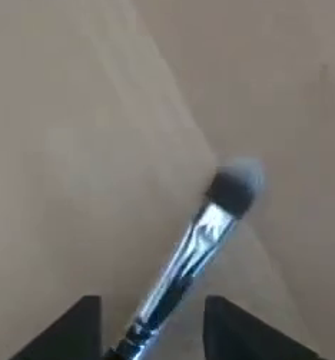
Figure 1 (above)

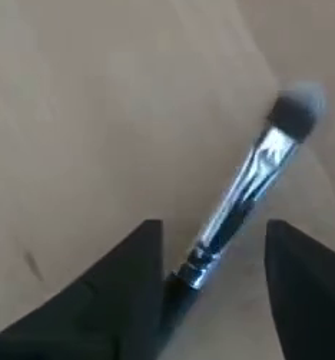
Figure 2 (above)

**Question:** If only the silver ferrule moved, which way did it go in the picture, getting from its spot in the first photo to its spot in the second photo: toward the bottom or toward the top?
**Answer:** Toward the top.

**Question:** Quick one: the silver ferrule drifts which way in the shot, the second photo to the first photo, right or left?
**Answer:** Left.

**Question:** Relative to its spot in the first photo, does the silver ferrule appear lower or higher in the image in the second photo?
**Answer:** Higher.

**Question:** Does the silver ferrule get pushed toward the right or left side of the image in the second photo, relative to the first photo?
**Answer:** Right.

